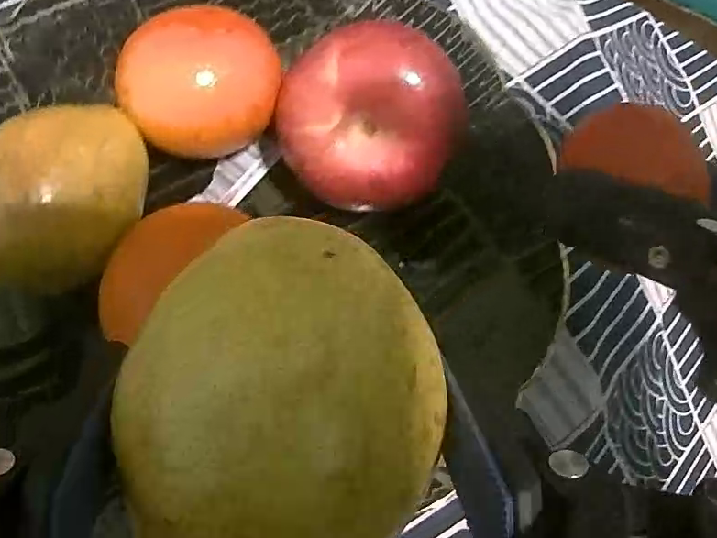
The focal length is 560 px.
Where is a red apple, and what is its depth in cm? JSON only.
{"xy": [369, 115], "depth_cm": 18.9}
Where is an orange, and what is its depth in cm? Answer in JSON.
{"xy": [159, 257], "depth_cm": 16.4}
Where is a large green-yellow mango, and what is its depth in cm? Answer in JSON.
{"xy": [278, 417], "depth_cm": 7.7}
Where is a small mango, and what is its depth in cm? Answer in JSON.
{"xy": [44, 197], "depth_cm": 16.3}
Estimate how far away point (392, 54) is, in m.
0.188
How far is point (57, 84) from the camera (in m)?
0.239
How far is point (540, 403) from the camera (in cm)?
19.3
